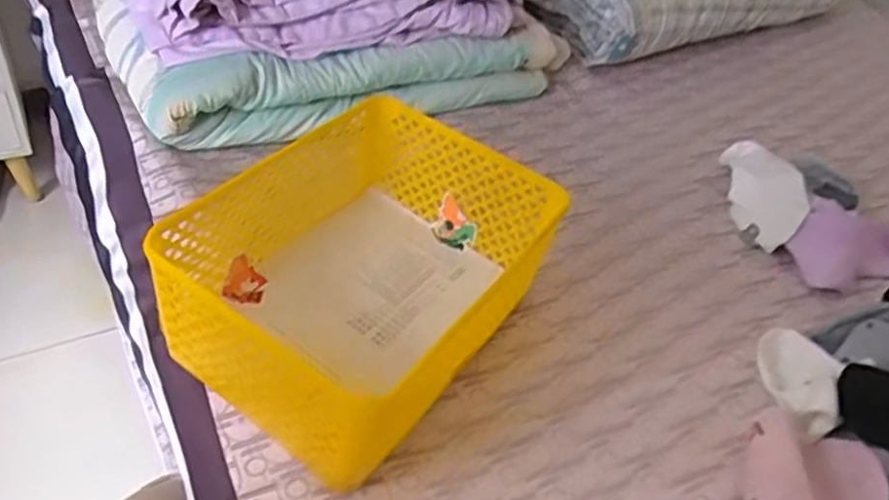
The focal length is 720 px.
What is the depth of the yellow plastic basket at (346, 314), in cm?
57.7
